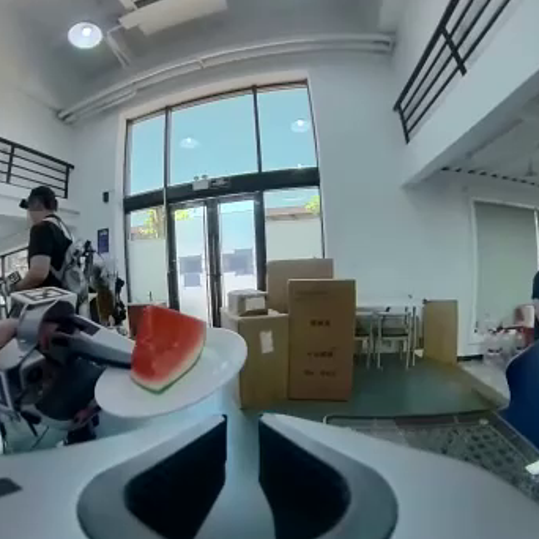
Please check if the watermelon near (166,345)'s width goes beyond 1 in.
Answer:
Yes
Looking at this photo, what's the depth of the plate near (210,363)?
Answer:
21.2 cm
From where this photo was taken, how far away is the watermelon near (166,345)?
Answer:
20.4 cm
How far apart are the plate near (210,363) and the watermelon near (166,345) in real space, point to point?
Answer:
4.3 cm
